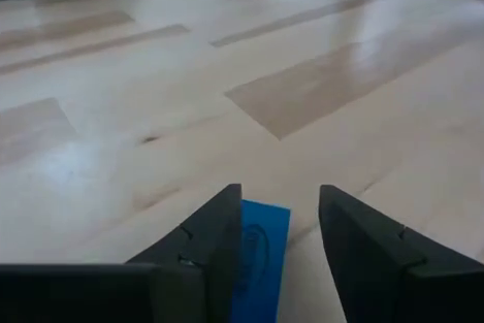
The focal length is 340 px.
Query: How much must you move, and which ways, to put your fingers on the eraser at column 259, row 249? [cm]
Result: 0.8 cm to the left, 1.1 cm down and 1.3 cm back
